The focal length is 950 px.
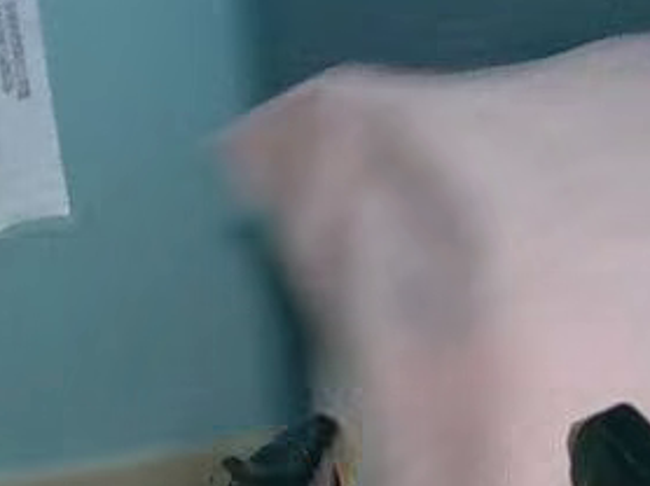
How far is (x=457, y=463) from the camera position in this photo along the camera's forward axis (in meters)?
0.370

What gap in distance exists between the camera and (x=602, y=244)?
16.26 inches

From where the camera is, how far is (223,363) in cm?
88.6

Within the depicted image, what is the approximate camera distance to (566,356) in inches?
15.09

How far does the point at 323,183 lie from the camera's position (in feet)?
1.698

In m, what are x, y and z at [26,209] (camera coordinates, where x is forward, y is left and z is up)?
(0.256, 0.078, 0.009)

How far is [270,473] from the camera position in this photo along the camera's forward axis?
0.084 meters

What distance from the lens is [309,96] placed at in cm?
54.3

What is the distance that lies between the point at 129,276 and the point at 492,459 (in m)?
0.507

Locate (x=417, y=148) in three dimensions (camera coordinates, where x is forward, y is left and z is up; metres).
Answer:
(0.474, -0.046, 0.046)

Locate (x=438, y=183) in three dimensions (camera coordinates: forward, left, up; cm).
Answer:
(45.2, -5.4, 2.8)

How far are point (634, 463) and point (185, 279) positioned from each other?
75.5 centimetres

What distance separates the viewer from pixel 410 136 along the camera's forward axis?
0.481 meters

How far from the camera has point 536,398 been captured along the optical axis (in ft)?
1.233

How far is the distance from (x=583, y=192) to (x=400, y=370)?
0.118m
